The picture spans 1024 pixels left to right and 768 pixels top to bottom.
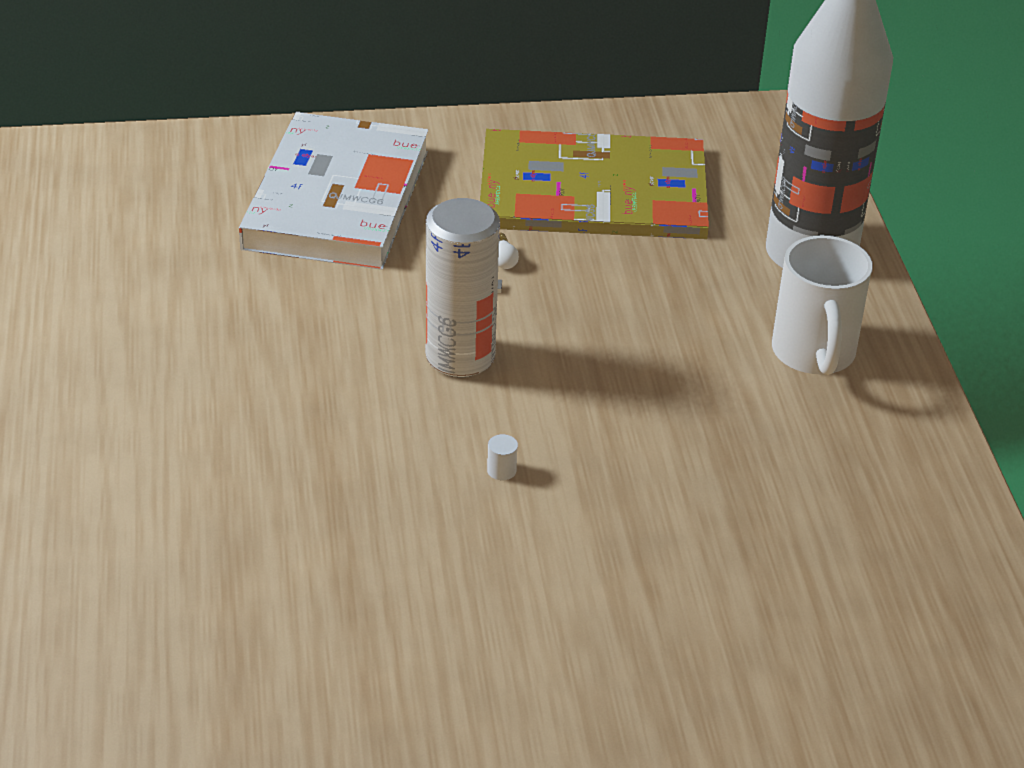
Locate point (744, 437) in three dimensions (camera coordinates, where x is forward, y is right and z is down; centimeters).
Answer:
(147.3, 17.1, 3.9)

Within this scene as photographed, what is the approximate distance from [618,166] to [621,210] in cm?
6.4

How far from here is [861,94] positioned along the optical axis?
1.512 meters

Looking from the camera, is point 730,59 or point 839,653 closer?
point 839,653

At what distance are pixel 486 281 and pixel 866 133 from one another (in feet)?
1.066

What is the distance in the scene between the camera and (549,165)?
5.608ft

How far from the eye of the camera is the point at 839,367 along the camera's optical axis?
60.28 inches

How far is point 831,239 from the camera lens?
4.998ft

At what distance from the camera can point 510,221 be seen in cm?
165.3

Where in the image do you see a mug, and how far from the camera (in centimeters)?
(819, 311), 149.1 centimeters

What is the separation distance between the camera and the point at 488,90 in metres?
2.062

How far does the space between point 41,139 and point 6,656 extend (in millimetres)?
598

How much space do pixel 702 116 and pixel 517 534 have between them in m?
0.561

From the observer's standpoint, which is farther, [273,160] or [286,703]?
[273,160]

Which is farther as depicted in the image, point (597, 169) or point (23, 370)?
point (597, 169)

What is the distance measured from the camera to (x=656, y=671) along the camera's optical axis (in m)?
1.298

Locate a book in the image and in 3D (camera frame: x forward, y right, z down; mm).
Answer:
(335, 191), at (1652, -146, -159)

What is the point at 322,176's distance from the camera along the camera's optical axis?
65.65 inches

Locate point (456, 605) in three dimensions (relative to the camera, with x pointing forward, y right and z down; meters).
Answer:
(1.336, -0.037, 0.148)
